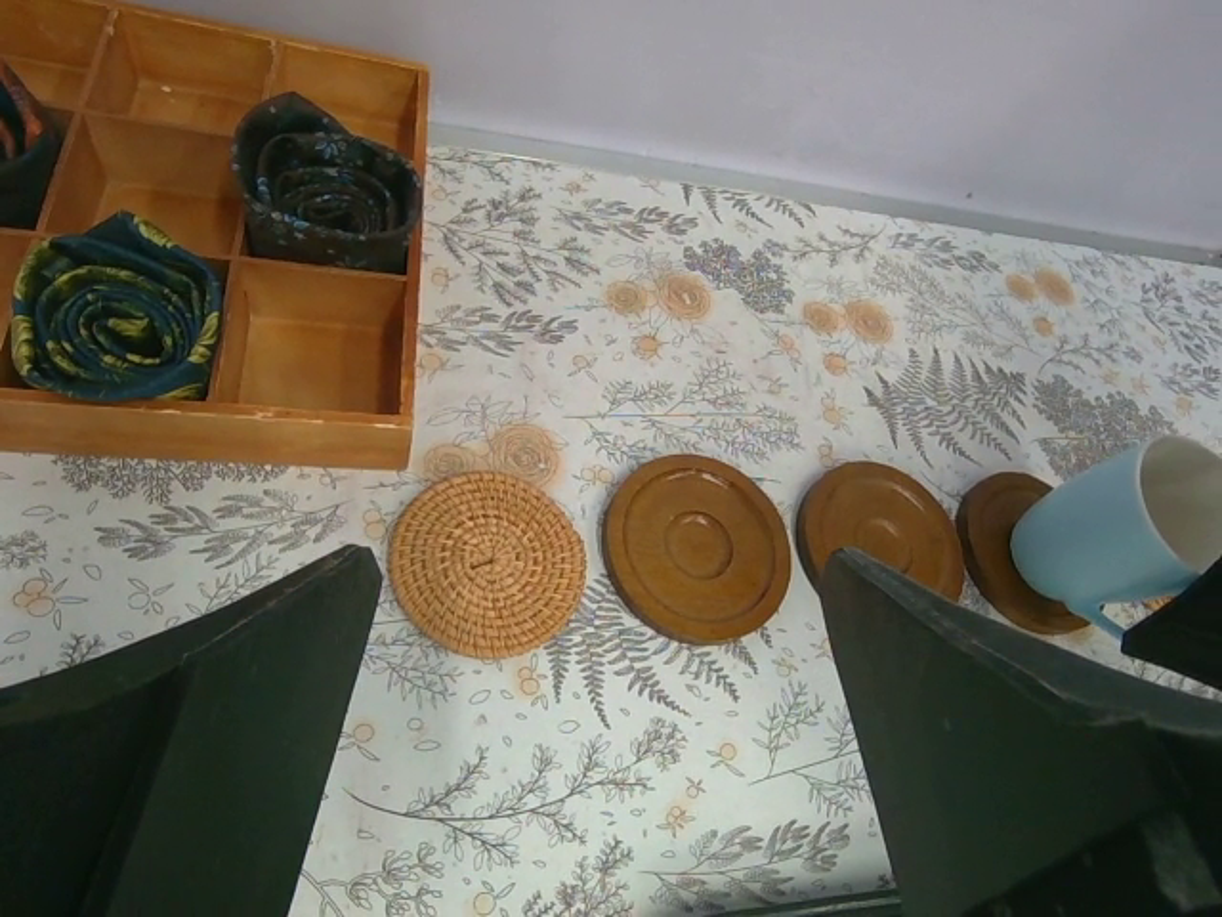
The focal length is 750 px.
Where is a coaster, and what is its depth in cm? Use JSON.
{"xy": [485, 562], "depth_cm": 37.6}
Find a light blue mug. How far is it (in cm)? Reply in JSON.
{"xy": [1131, 530], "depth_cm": 39.1}
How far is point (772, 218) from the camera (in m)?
0.57
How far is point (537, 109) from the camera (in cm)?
52.6
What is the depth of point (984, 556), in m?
0.47
